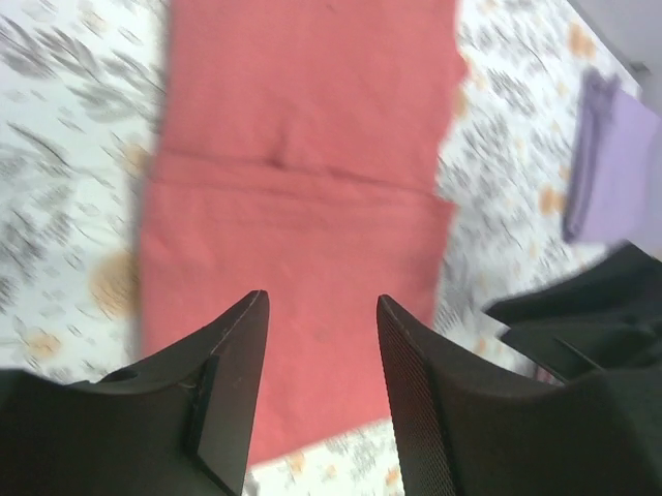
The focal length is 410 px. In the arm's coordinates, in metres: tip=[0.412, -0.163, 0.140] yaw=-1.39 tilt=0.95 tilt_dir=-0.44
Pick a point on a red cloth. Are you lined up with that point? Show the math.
Red cloth: at (291, 188)
Where the gripper would land, going straight down: (195, 257)
Gap right in the image ≈ 0.067 m
Gap up in the image ≈ 0.041 m
Image right, in the arm's axes = (cos(yaw), sin(yaw)) = (cos(-1.39), sin(-1.39)) = (0.180, -0.984)
Image up, in the arm's axes = (-sin(yaw), cos(yaw)) = (0.984, 0.180)
Move = gap right × image right + gap up × image up = 0.067 × (0.180, -0.984) + 0.041 × (0.984, 0.180) = (0.052, -0.059) m
Target = tip + move = (0.412, -0.163) + (0.052, -0.059) = (0.464, -0.222) m
Distance to move = √(0.052² + (-0.059)²) = 0.079 m
Lined up (within 0.02 m)? 0.079 ≥ 0.02, so no
